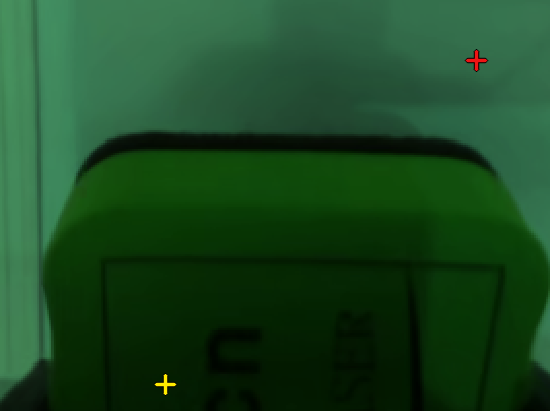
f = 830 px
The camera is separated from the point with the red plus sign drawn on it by 15.9 centimetres.
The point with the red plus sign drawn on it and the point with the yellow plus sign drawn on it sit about 9.5 centimetres from each other.
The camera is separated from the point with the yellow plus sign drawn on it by 9.4 centimetres.
